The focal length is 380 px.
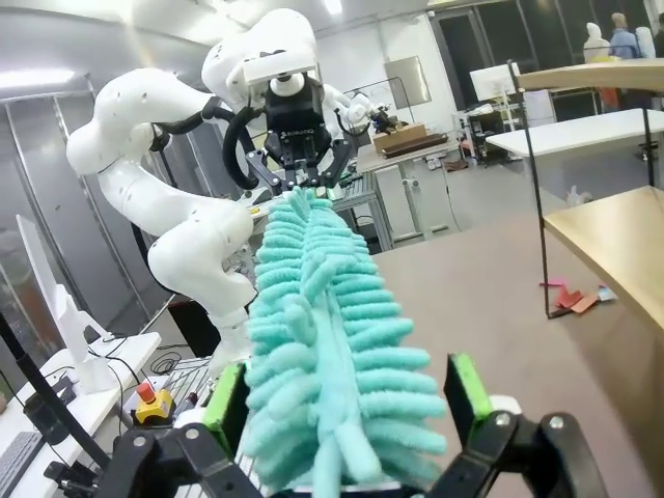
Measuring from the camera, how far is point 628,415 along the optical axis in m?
0.287

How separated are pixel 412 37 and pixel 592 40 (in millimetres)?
2947

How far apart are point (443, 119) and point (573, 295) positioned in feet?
20.045

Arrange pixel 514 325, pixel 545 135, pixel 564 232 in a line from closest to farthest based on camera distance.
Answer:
pixel 564 232
pixel 514 325
pixel 545 135

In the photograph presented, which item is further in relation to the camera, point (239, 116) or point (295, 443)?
point (239, 116)

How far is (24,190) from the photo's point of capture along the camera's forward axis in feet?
7.503

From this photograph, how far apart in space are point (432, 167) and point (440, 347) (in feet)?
16.577

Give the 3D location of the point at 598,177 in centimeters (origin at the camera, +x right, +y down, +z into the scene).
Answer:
(251.9, -76.4, 287.4)

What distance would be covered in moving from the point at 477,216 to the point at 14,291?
3.872 metres

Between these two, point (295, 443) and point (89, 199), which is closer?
point (295, 443)

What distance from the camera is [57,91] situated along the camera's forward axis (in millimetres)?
2507

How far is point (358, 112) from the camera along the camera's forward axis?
2019 mm

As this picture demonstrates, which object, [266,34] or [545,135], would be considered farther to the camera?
[545,135]

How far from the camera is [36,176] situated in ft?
7.893

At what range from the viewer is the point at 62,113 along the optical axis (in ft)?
8.577

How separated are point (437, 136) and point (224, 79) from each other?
1.865m

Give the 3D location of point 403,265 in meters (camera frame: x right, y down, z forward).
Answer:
(0.153, 0.015, 0.814)

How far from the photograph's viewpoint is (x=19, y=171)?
7.283 ft

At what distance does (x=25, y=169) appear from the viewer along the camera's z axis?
2.257m

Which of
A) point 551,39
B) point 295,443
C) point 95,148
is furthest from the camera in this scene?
point 551,39

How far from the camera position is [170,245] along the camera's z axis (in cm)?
61.8

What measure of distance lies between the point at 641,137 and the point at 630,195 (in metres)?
1.385

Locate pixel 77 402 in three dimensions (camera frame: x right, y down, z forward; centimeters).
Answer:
(-64.8, 36.4, 73.8)
